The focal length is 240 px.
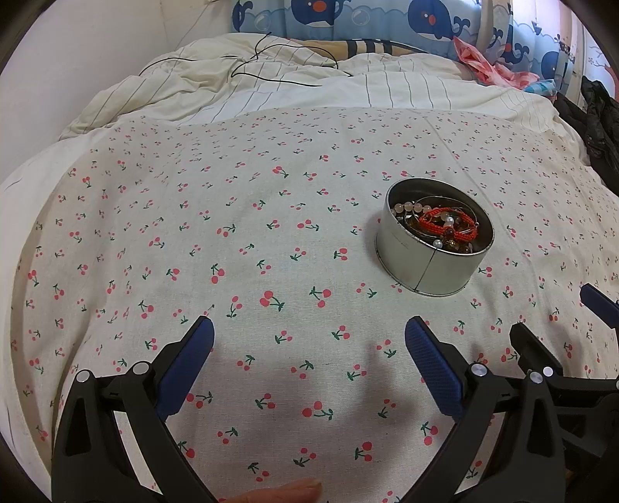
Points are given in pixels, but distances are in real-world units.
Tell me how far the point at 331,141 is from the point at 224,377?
311 millimetres

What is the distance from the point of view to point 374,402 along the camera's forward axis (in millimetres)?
124

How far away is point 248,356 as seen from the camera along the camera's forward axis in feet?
0.49

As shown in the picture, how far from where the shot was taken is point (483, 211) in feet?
0.55

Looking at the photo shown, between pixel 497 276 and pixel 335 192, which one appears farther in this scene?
pixel 335 192

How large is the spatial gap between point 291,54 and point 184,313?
0.87 m

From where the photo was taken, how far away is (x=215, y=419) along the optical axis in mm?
118

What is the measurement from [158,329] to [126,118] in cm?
46.9

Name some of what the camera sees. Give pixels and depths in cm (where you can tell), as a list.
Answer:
- round silver tin (426, 267): 15.3 cm
- black cable (269, 80)
- red braided bracelet (445, 223)
- striped quilt (310, 81): 52.1 cm
- cherry-print sheet (232, 240): 21.3 cm

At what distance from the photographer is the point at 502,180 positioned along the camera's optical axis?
24.4cm

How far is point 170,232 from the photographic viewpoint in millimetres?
219

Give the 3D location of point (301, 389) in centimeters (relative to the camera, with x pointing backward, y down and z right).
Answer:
(-13.4, 8.7, -0.4)

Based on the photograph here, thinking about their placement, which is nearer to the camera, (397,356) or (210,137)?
(397,356)

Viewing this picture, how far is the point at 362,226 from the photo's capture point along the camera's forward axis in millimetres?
214

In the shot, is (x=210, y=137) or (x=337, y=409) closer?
(x=337, y=409)

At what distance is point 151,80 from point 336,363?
724 millimetres

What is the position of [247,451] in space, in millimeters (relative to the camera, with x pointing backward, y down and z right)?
(-102, 119, -36)

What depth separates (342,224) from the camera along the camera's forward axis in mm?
216
